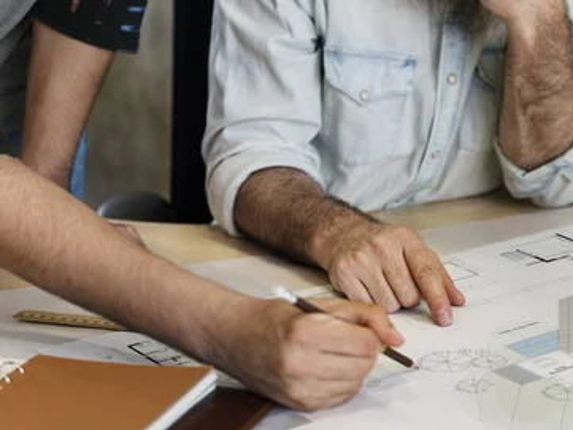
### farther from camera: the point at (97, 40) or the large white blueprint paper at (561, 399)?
the point at (97, 40)

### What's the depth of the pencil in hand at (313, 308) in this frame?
Maybe 144 cm.

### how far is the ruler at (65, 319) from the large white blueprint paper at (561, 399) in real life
48 cm

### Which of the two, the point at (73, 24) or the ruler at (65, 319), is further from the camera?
Looks like the point at (73, 24).

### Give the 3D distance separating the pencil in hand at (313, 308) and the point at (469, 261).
About 37 cm.

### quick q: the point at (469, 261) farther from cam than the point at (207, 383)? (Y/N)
Y

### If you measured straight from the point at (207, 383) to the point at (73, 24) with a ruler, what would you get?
The distance is about 74 cm.

